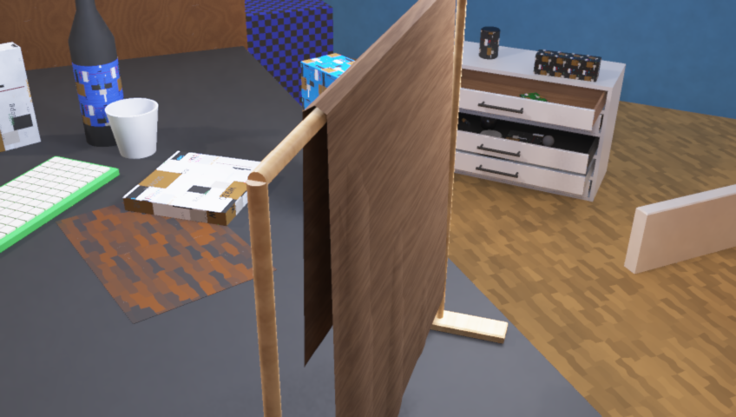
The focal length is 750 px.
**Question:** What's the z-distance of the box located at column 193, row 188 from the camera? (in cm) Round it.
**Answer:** 117

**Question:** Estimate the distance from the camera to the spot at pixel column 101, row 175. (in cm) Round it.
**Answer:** 122

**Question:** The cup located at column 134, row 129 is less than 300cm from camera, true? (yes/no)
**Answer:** Yes.

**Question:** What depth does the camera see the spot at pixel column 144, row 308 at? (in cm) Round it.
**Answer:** 94

